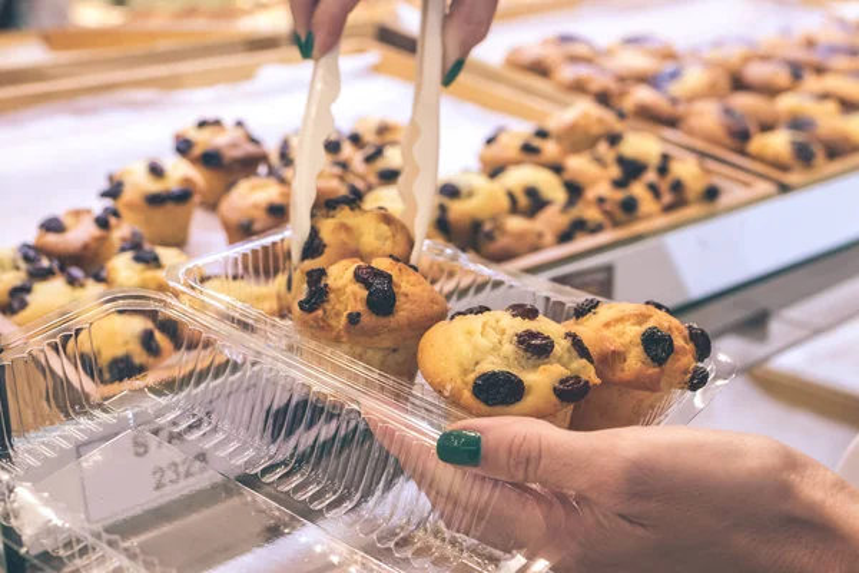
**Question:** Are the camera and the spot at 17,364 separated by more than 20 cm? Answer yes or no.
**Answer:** Yes.

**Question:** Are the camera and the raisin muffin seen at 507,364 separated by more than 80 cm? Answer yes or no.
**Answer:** No.

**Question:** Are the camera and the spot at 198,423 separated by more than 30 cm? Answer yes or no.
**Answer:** Yes.

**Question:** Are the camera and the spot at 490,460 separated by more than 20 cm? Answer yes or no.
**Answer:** Yes.

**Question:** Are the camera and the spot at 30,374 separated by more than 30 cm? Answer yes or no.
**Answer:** Yes.

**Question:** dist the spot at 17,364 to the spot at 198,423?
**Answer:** The distance is about 58 mm.

